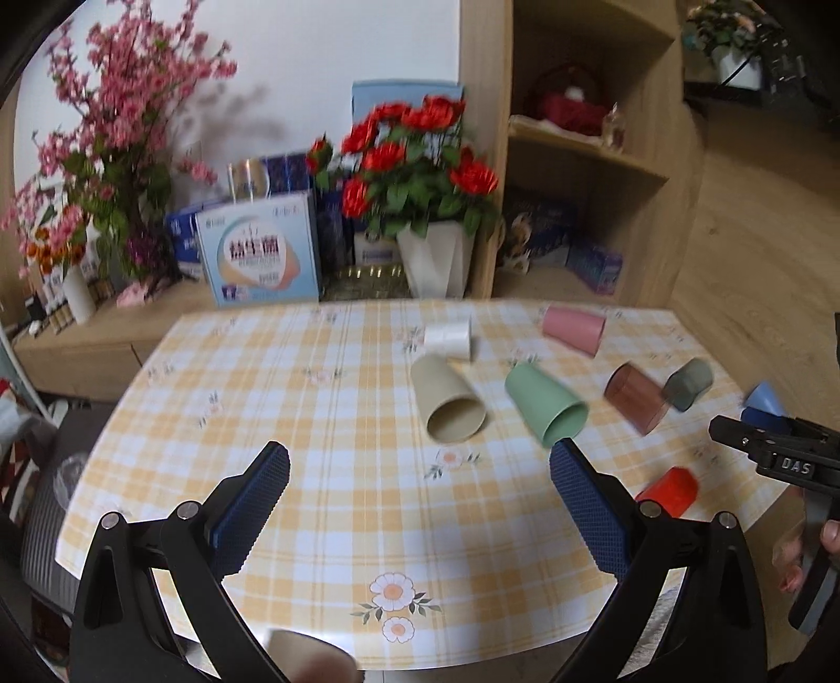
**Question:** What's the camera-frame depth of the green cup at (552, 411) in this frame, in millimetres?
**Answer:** 328 millimetres

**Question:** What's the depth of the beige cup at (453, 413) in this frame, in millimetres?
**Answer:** 393 millimetres

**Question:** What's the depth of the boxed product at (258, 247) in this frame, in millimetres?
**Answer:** 618 millimetres

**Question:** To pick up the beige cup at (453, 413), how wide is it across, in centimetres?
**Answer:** 6.3 centimetres

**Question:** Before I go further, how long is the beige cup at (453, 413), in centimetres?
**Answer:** 11.5 centimetres

